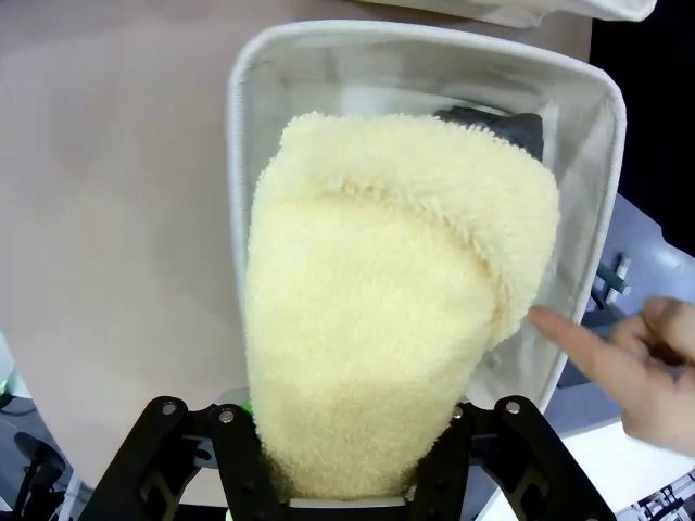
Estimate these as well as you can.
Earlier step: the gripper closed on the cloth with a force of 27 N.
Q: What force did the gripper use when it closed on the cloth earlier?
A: The gripper closed on the cloth with a force of 27 N.
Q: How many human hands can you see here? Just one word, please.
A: One
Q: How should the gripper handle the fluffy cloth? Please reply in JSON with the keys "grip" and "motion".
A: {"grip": "gentle but firm, pinching a good fold of fabric", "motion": "move slowly and keep the cloth from snagging on the rim"}
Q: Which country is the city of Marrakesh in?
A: Morocco
Q: What's the distance to the point at (545, 353) from the camera position (centimeters)? No need to be exact. Tell me briefly.
A: That's 27 cm.
Q: Need the farther of the spot seen at (502, 127) and the yellow towel seen at (391, 315) from the camera. Tell me briefly.
A: The spot seen at (502, 127) sits farther back.
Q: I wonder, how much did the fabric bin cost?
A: The photo doesn't show what the bin cost, so I can't tell.
